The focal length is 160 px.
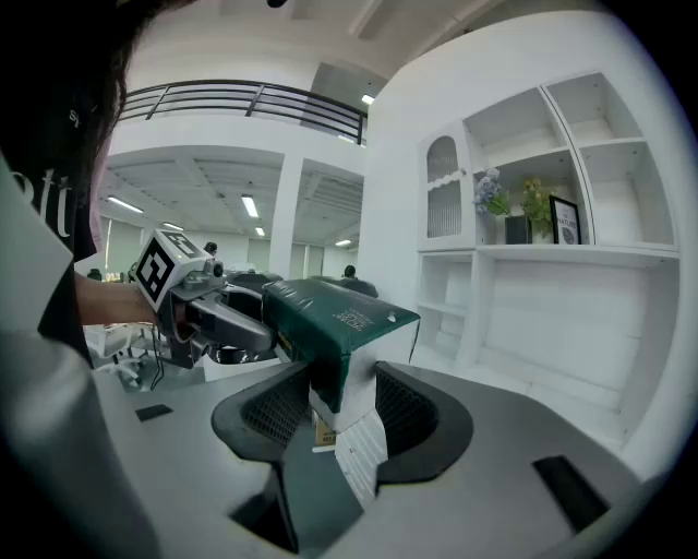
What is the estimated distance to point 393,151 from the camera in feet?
4.63

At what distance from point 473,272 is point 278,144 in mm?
2167

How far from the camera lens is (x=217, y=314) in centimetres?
13.6

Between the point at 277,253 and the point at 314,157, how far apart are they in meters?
1.21

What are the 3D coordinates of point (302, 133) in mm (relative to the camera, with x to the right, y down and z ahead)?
(-546, -1751, 1567)

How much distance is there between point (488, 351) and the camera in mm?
615

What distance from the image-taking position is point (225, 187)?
2599 millimetres

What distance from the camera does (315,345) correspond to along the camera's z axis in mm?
107

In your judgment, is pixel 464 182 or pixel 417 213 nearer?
pixel 464 182

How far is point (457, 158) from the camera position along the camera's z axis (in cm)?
56.3

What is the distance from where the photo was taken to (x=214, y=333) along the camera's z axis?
0.14 m

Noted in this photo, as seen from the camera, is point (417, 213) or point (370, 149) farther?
point (370, 149)

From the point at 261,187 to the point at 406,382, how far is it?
360.5cm

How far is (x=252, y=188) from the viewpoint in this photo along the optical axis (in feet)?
8.95

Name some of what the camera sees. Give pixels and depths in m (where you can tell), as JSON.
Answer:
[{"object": "pack", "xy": [332, 317], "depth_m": 0.115}, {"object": "shelf", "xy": [546, 283]}]

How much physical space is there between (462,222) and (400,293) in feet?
2.54

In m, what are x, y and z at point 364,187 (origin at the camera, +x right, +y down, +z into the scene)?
(0.213, -1.178, 1.944)

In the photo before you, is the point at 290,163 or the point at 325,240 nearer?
the point at 290,163
